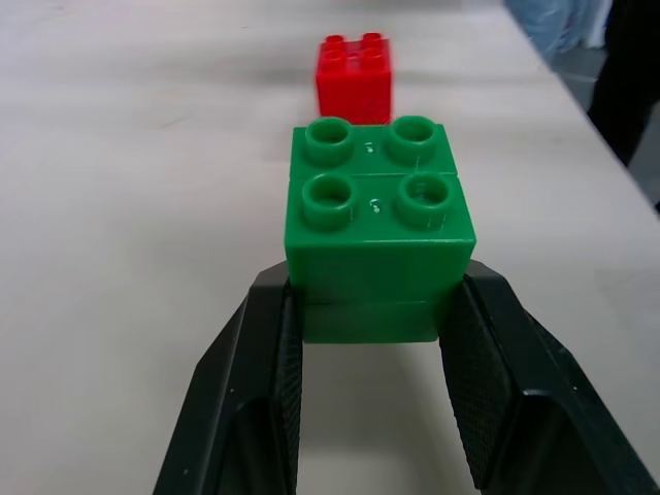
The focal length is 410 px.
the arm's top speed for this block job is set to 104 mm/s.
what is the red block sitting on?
a pale tabletop

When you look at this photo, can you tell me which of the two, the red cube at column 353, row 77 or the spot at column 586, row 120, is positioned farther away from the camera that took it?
the spot at column 586, row 120

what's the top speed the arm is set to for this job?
104 mm/s

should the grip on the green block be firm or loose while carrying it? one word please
firm

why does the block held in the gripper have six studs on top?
it actually has four studs on top, not six.

